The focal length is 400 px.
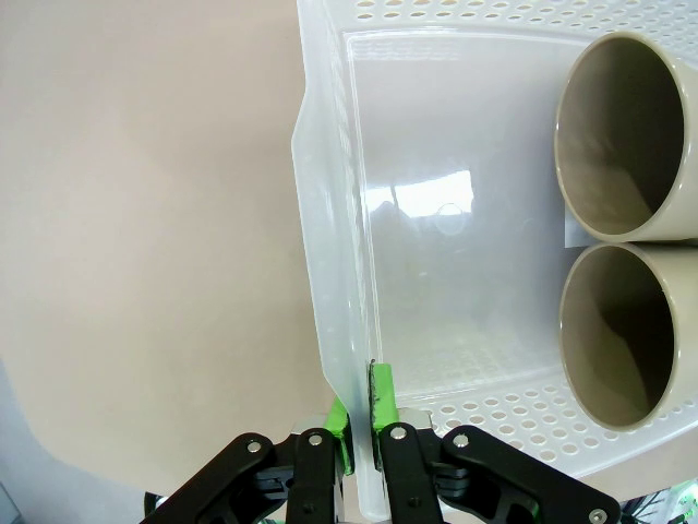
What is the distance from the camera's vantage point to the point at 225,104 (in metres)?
0.21

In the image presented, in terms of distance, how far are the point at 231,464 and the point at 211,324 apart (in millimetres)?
182

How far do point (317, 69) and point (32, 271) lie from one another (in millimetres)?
322

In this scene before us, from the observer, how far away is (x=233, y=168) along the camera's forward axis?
0.736ft

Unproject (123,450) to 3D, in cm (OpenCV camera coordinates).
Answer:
(-21.6, 17.6, 30.9)

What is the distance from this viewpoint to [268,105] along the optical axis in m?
0.21

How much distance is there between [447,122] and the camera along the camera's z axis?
20.2 cm

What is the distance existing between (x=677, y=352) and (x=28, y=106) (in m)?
0.44

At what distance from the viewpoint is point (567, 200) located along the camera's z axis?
0.546 feet

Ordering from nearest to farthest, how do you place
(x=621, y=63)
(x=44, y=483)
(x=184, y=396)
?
(x=621, y=63) < (x=184, y=396) < (x=44, y=483)

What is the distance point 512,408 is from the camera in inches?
8.24

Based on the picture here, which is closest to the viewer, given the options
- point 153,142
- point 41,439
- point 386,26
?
point 386,26

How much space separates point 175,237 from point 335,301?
6.79 inches

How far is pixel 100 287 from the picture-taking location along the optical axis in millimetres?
261

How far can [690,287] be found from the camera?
0.380 ft

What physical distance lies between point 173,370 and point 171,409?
0.132ft

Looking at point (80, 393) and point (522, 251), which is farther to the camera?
point (80, 393)

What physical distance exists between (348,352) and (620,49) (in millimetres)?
172

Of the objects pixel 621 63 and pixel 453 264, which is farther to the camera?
pixel 453 264

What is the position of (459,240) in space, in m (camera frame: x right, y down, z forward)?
(0.062, -0.015, 0.216)

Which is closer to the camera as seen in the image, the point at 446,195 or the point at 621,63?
the point at 621,63

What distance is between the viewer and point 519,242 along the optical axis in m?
0.21

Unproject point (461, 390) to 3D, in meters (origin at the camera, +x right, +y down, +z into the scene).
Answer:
(0.071, 0.078, 0.235)
